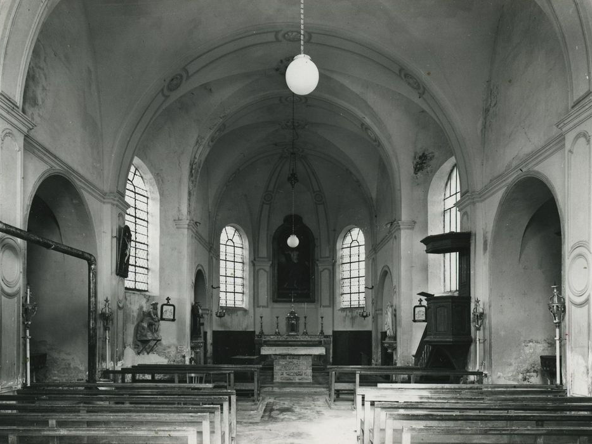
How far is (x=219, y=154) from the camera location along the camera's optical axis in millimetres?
20333

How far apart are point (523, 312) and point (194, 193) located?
390 inches

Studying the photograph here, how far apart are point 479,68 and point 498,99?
2.90ft

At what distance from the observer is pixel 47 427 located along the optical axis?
5.27 meters

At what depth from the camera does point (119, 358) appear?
510 inches

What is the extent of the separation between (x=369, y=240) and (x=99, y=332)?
13450 mm

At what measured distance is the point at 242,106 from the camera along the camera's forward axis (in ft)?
56.0

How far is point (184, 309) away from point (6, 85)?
10354mm

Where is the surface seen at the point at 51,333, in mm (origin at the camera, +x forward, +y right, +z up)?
(11533, -4494, -2043)

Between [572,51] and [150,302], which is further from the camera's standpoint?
[150,302]

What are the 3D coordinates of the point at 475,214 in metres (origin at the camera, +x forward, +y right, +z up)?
(12.90, 3.69, 0.16)

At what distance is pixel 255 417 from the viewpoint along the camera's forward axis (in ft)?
35.5

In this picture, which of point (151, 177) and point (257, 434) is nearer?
point (257, 434)

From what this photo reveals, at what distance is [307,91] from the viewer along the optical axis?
306 inches

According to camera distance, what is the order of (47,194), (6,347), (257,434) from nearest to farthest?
(6,347), (257,434), (47,194)

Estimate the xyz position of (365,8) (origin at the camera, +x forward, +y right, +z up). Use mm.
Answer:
(12052, 1340, 4098)

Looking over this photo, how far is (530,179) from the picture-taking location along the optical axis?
10.3 meters

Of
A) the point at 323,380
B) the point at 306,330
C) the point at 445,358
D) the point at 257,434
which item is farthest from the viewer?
the point at 306,330

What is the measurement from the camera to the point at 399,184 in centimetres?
1696

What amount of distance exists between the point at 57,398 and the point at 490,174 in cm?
886

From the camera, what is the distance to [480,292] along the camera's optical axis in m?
12.5

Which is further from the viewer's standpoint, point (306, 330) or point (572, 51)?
point (306, 330)

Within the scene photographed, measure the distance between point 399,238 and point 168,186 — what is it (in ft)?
21.4
